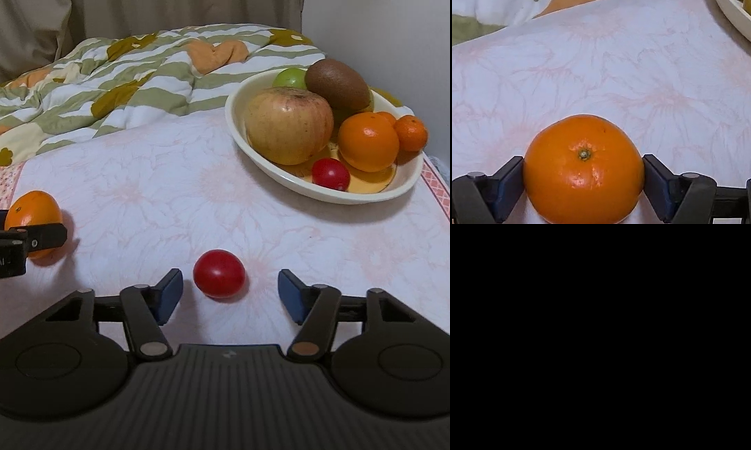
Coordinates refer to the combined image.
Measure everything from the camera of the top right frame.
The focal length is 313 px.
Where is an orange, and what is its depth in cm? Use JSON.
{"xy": [583, 173], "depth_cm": 12.5}
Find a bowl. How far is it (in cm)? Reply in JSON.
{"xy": [743, 23], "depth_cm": 23.9}
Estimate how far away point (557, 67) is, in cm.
21.6
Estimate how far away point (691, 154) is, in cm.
18.7
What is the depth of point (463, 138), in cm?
17.5
